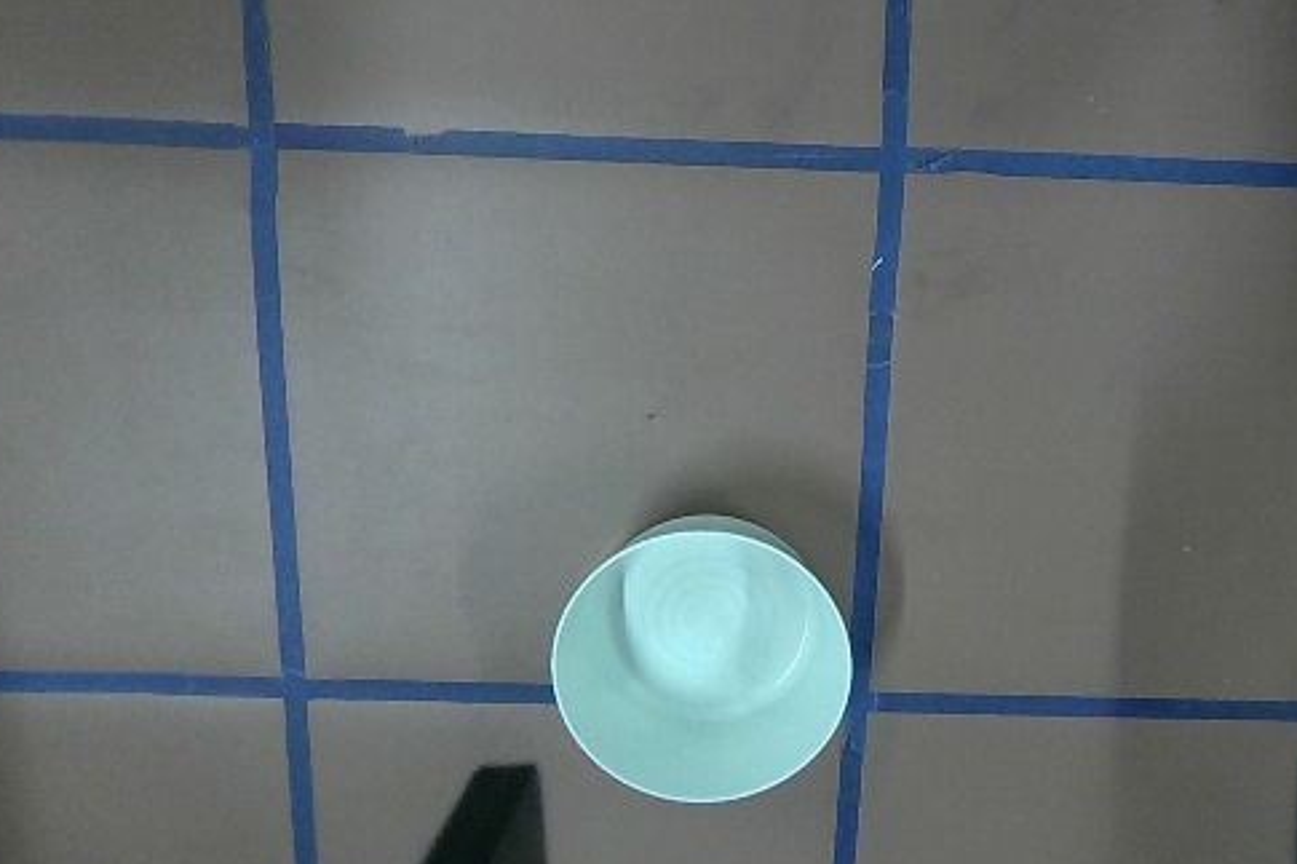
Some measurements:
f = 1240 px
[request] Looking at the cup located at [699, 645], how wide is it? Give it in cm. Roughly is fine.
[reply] 12 centimeters
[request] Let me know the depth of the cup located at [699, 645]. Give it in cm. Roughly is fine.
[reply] 53 centimeters
